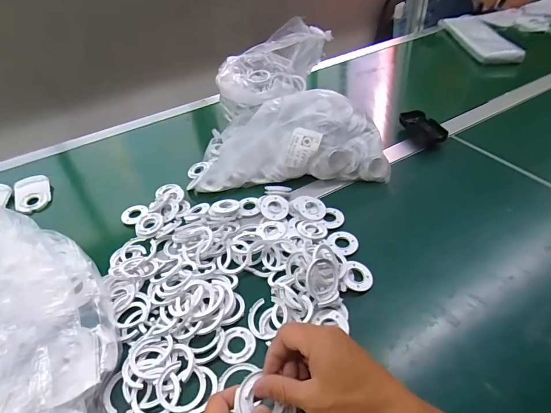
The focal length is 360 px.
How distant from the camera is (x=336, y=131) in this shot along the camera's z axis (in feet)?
2.03

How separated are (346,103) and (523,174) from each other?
31.8cm

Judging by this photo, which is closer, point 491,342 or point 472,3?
point 491,342

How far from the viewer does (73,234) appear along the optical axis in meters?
1.83

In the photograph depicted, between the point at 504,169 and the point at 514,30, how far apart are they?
81.7cm

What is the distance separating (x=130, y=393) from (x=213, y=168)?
381 mm

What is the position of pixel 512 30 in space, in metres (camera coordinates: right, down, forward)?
(0.761, -0.563, 1.171)

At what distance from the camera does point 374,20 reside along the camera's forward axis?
2.14 m

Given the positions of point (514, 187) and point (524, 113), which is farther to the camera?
point (524, 113)

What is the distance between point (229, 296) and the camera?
454mm

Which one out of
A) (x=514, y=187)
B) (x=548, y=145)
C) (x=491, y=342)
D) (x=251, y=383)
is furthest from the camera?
(x=548, y=145)

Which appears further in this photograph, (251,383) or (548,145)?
(548,145)

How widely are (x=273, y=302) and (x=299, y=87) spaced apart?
0.48 meters

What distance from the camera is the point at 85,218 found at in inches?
77.21

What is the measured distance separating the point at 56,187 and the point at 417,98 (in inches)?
64.48

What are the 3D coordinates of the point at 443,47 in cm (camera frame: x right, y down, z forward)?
(57.0, -53.8, 123.7)

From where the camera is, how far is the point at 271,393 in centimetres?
32.1

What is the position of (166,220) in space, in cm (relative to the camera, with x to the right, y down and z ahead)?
(-17.8, 2.3, 59.3)

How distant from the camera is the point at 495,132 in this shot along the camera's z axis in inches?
47.16

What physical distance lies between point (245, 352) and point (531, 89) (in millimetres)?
1124

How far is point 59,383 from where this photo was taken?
14.47 inches

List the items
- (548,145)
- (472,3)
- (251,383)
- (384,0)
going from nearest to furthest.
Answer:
(251,383) < (548,145) < (472,3) < (384,0)

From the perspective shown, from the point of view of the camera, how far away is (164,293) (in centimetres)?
47.0
